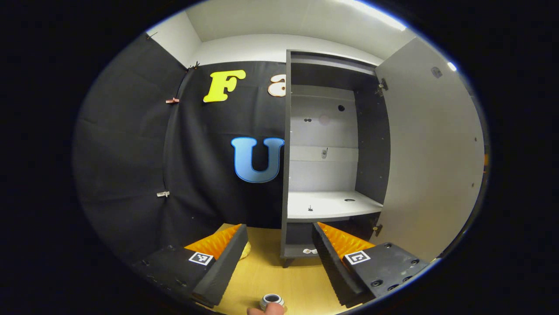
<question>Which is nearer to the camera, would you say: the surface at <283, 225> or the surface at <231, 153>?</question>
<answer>surface at <283, 225></answer>
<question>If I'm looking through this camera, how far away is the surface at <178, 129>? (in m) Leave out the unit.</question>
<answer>0.732</answer>
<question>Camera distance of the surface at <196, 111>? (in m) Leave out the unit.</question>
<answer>0.756</answer>
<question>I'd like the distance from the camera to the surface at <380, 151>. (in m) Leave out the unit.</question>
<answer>0.418</answer>
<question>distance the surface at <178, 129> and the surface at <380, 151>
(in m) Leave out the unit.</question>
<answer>1.103</answer>
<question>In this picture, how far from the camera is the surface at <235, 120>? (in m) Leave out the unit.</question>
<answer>0.775</answer>
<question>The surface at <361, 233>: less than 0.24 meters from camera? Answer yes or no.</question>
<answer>No.</answer>
